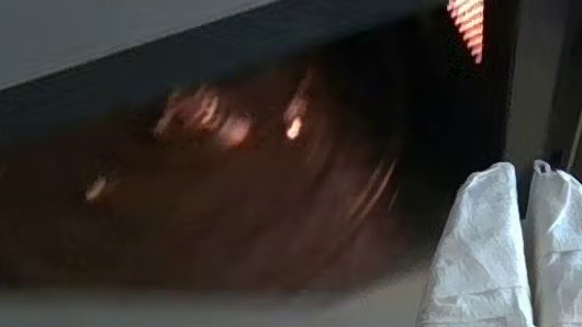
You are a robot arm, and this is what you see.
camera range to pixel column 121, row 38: 0.219 m
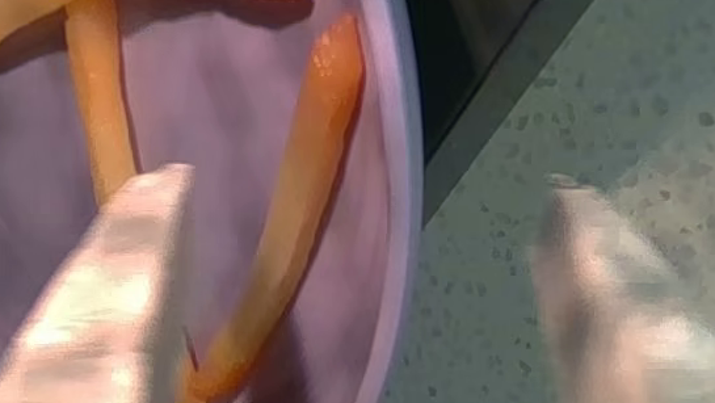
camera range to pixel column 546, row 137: 0.177 m
